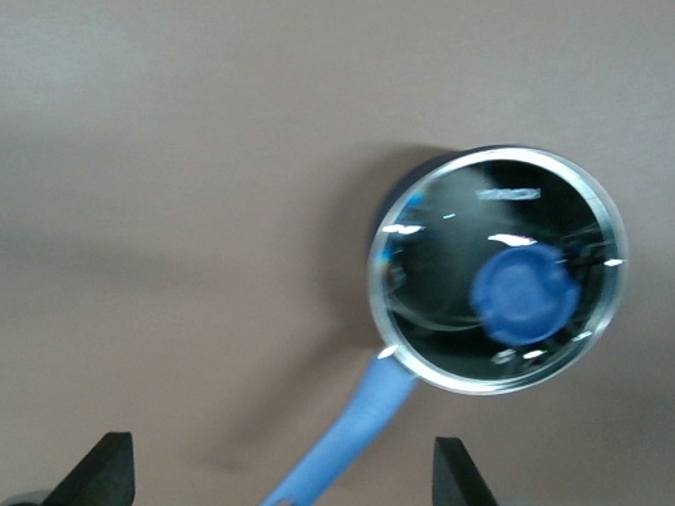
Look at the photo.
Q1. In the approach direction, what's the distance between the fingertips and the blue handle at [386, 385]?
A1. 20.2 cm

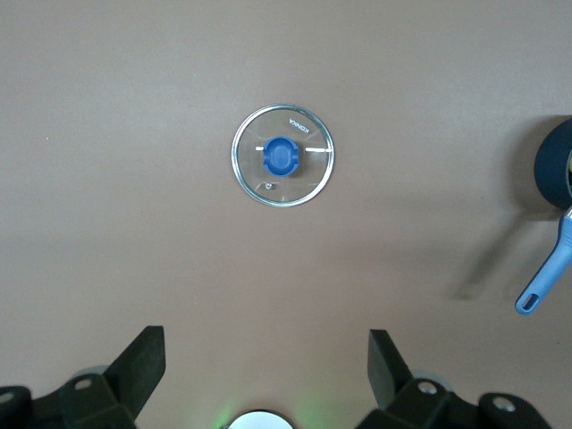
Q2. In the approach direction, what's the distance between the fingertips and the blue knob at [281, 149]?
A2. 38.3 cm

